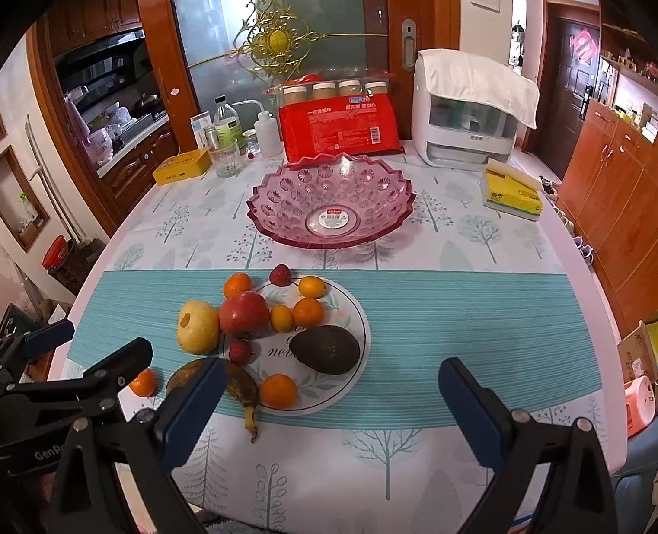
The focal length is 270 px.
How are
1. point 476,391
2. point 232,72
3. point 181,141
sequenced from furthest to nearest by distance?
1. point 181,141
2. point 232,72
3. point 476,391

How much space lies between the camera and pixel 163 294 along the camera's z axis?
40.0cm

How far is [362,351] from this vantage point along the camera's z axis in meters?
0.315

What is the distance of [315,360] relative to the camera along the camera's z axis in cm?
27.6

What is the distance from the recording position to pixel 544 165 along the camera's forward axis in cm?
208.8

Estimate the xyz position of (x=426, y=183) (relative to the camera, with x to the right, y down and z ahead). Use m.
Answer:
(0.214, -0.187, 0.538)

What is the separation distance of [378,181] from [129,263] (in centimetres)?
55.4

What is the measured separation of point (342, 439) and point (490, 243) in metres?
0.402

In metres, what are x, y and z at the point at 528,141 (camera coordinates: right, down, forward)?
(2.306, -1.519, 2.156)

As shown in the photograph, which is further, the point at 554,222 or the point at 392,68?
the point at 392,68

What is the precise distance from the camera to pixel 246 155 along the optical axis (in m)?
0.707

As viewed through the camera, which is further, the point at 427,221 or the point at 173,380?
the point at 427,221

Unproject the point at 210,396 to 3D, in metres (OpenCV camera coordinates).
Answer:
(-0.049, 0.053, 0.091)

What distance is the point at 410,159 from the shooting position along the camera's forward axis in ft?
2.014

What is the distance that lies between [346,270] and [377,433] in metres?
0.236

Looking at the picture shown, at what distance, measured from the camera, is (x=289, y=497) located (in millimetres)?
203

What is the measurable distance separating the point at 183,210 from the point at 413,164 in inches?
22.52

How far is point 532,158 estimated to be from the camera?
2.167 metres

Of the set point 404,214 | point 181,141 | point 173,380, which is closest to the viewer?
point 173,380

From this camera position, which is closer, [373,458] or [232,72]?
[373,458]

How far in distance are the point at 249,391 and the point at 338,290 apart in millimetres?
185

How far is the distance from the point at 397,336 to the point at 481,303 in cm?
14.2

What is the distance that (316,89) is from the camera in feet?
1.732
